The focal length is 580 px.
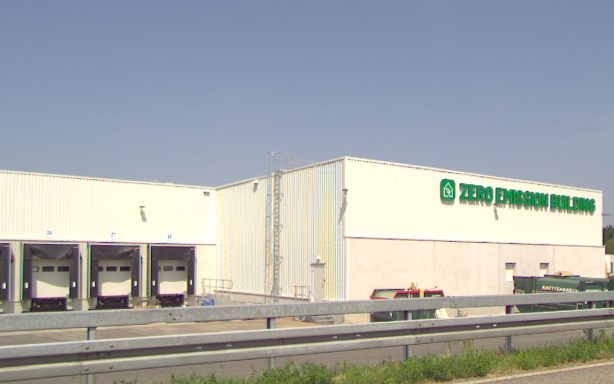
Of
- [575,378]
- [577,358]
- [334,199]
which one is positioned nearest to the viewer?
[575,378]

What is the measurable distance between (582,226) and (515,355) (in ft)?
132

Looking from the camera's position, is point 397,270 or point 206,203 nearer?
point 397,270

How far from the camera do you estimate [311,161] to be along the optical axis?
110ft

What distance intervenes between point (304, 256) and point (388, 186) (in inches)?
242

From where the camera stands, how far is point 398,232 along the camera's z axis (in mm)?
32795

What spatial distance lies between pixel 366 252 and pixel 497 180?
12.0 m

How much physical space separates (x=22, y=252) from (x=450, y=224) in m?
26.3

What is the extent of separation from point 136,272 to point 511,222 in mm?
25533

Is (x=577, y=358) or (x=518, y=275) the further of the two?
(x=518, y=275)

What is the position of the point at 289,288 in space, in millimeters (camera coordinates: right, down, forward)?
(-1026, 5505, 34551)

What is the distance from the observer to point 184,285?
138ft

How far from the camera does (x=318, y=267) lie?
3225cm

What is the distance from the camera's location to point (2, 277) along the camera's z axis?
3518 cm

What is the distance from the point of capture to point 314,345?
657cm

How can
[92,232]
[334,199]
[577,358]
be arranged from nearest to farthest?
[577,358]
[334,199]
[92,232]

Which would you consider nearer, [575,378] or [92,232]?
[575,378]

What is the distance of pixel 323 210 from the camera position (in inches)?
1264

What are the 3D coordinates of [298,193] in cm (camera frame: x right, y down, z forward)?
(-46, 8, 3433)

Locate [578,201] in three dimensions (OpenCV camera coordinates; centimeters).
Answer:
(2012, 70, 4316)

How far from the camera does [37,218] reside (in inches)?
1466

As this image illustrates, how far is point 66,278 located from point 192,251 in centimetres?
858

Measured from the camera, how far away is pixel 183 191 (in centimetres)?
4301
